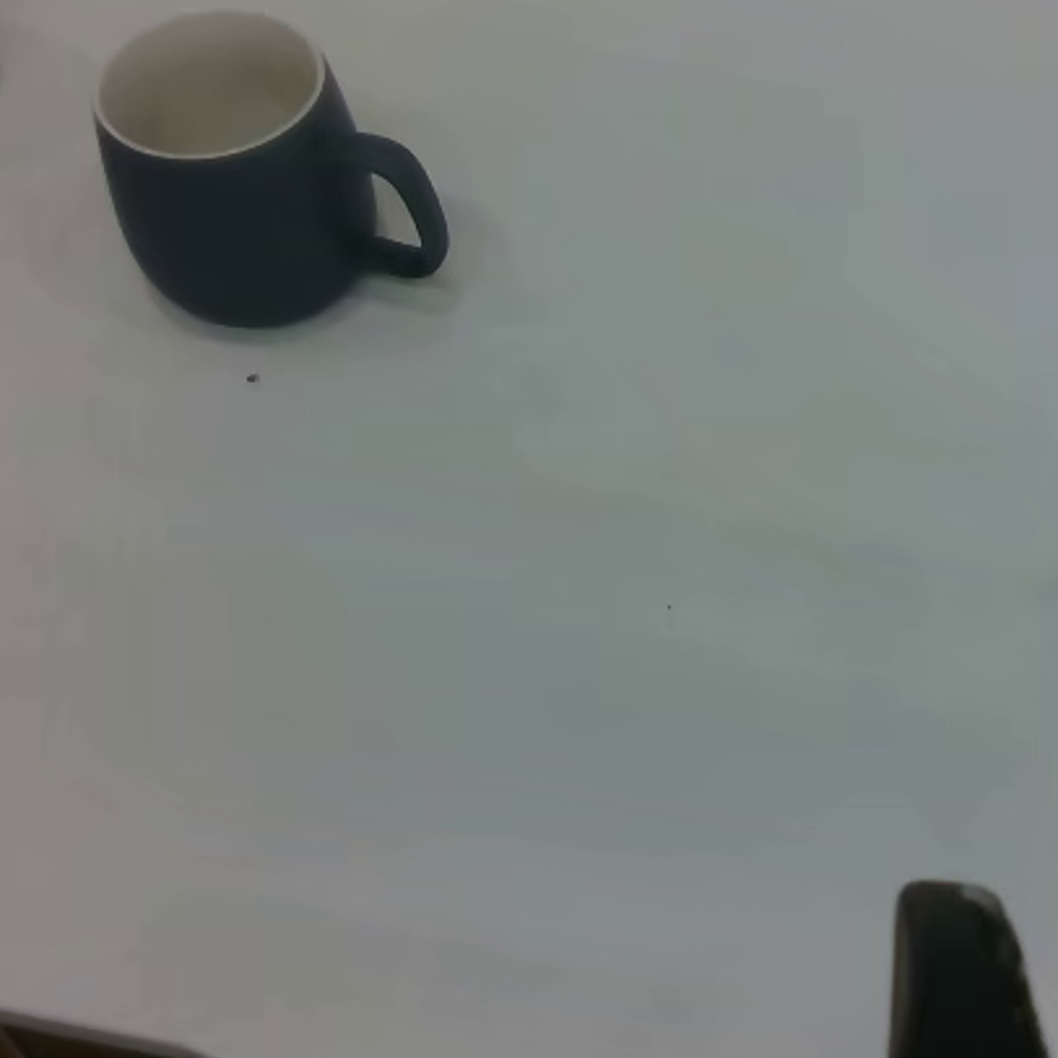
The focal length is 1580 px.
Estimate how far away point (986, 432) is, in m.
0.581
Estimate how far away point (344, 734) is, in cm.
51.7
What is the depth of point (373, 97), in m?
0.678
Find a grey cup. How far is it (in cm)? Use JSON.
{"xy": [243, 170], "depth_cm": 53.7}
